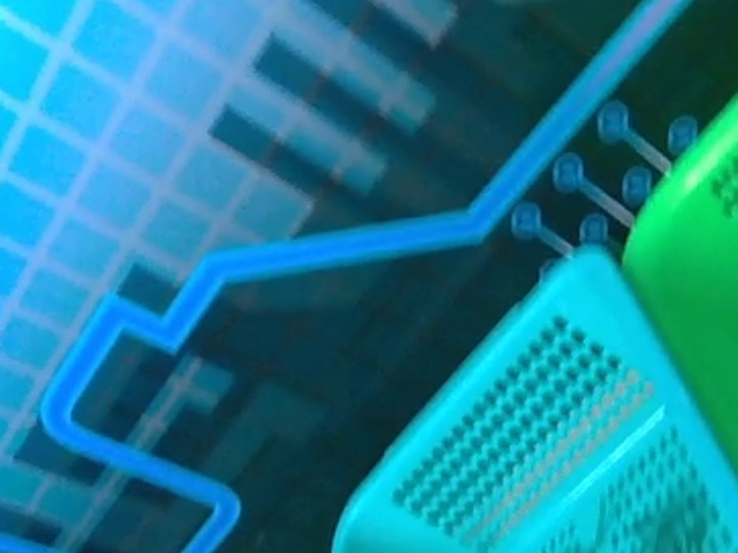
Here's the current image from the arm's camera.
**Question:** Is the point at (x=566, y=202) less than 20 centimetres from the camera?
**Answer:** nope

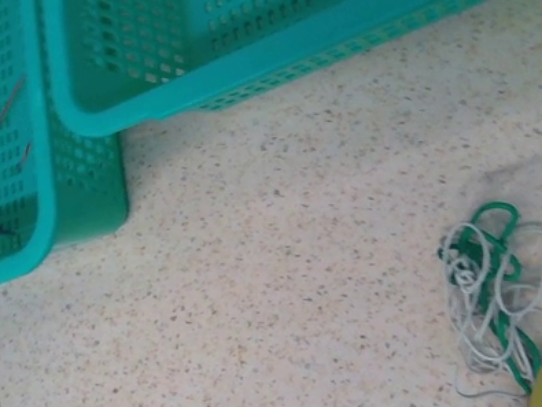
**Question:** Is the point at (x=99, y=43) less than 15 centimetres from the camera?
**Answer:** nope

